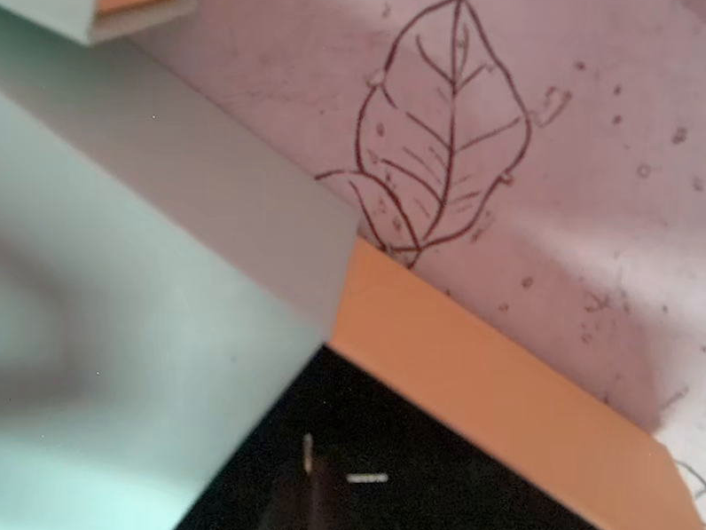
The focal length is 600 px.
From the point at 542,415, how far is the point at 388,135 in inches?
1.98

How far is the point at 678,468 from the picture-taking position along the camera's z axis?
12.9 centimetres

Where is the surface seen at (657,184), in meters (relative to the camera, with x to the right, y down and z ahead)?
(0.051, -0.013, 0.104)

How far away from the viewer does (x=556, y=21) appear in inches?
3.70

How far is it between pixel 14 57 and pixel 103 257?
0.097 feet

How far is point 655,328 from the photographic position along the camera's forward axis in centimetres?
11.6

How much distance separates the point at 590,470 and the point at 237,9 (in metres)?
0.091

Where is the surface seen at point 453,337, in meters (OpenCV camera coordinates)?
(0.017, 0.010, 0.107)

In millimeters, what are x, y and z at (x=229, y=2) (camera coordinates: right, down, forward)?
(-22, -43, 98)

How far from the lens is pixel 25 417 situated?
9.7 cm

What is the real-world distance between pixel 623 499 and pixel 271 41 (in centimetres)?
8.9

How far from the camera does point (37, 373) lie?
9.3cm

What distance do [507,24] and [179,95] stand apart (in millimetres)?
57

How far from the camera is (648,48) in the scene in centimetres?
9.4

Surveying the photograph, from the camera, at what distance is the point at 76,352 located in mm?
90

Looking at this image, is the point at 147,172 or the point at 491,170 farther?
the point at 491,170

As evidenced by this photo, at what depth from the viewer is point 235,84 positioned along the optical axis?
10.5 centimetres

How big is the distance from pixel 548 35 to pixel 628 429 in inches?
2.75

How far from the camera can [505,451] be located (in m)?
0.092

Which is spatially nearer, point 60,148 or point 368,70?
point 60,148
